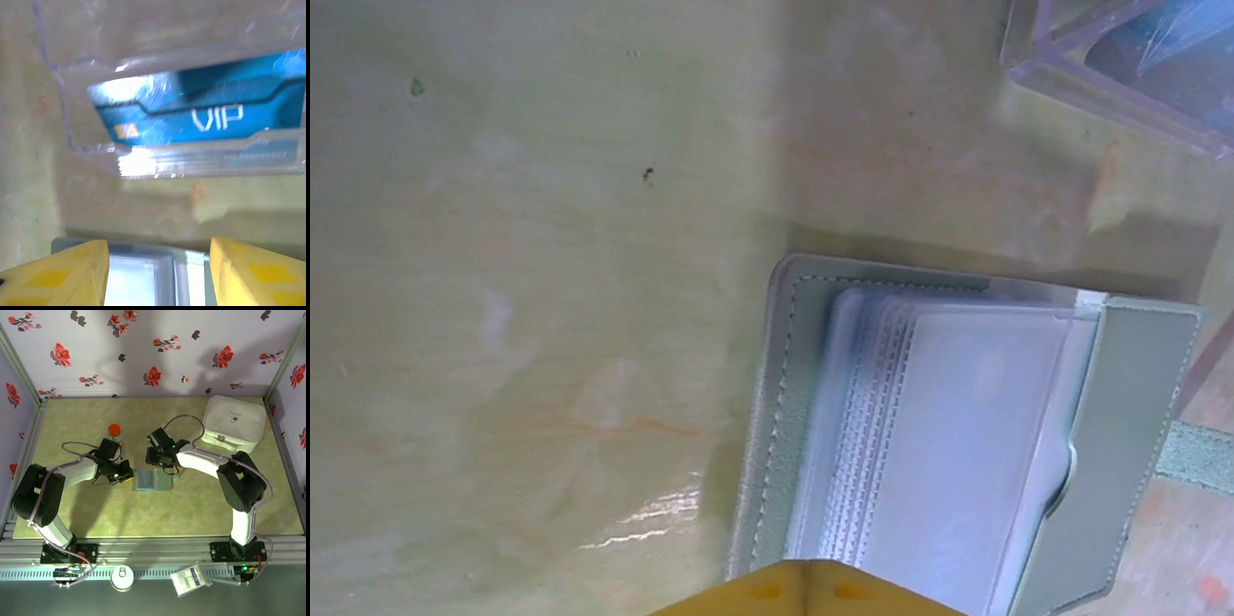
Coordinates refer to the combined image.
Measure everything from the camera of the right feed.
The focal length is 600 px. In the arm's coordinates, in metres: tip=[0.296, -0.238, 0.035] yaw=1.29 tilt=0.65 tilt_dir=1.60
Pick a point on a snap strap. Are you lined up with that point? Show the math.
Snap strap: at (1227, 467)
Where the gripper would land if lowered straight down: (757, 512)
Error right in the picture ≈ 0.173 m
Error up in the picture ≈ -0.037 m (measured in the arm's xy plane; from this camera angle, the point appears above the landing spot)
Picture right, in the arm's axes = (cos(yaw), sin(yaw)) = (cos(1.29), sin(1.29)) = (0.277, 0.961)
Picture up, in the arm's axes = (-sin(yaw), cos(yaw)) = (-0.961, 0.277)
Move = error right × picture right + error up × picture up = 0.173 × (0.277, 0.961) + (-0.037) × (-0.961, 0.277) = (0.083, 0.156) m
Target = tip + move = (0.296, -0.238) + (0.083, 0.156) = (0.379, -0.082) m
Length of the move = √(0.083² + 0.156²) = 0.177 m
Lined up (within 0.02 m)? 0.177 ≥ 0.02, so no
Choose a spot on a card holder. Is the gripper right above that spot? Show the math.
Card holder: at (969, 458)
Where the gripper would land if lowered straight down: (757, 512)
Error right in the picture ≈ 0.049 m
Error up in the picture ≈ 0.000 m
Picture right, in the arm's axes = (cos(yaw), sin(yaw)) = (cos(1.29), sin(1.29)) = (0.277, 0.961)
Picture up, in the arm's axes = (-sin(yaw), cos(yaw)) = (-0.961, 0.277)
Move = error right × picture right + error up × picture up = 0.049 × (0.277, 0.961) + 0.000 × (-0.961, 0.277) = (0.014, 0.047) m
Target = tip + move = (0.296, -0.238) + (0.014, 0.047) = (0.310, -0.191) m
Length of the move = √(0.014² + 0.047²) = 0.049 m
Lined up (within 0.02 m)? 0.049 ≥ 0.02, so no
